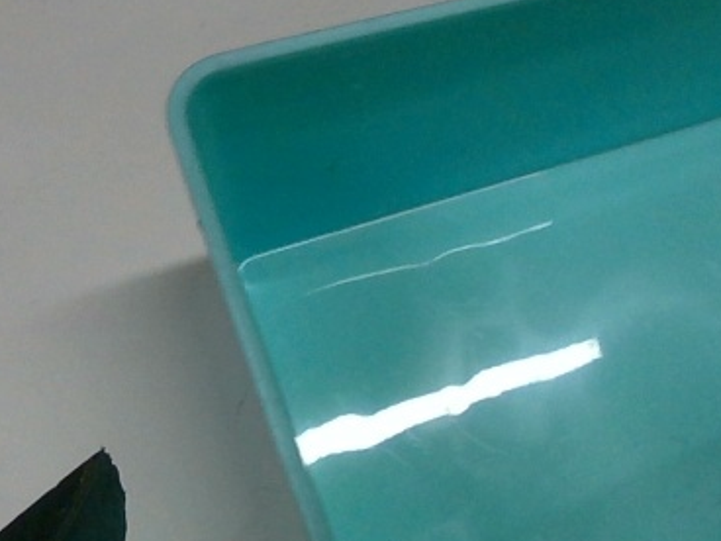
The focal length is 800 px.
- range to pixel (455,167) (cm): 25.8
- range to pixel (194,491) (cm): 23.3
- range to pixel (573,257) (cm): 27.7
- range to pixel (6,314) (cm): 24.6
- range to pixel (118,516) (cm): 10.0
